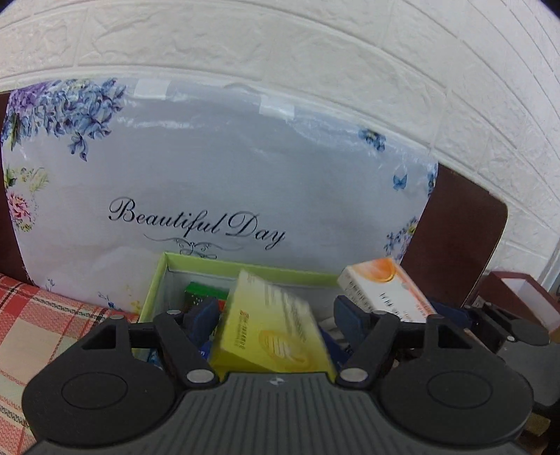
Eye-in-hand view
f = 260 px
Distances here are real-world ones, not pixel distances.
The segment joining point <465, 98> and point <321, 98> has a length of 0.194 meters.
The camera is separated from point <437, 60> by 0.198 meters.
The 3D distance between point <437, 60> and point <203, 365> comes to 0.334 meters.
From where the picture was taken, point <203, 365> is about 0.065 meters away.
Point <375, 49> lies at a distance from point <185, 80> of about 0.181 meters.
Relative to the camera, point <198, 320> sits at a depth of 0.110 meters.
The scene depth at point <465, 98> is 0.221 meters.
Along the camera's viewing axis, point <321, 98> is 0.214 meters out.
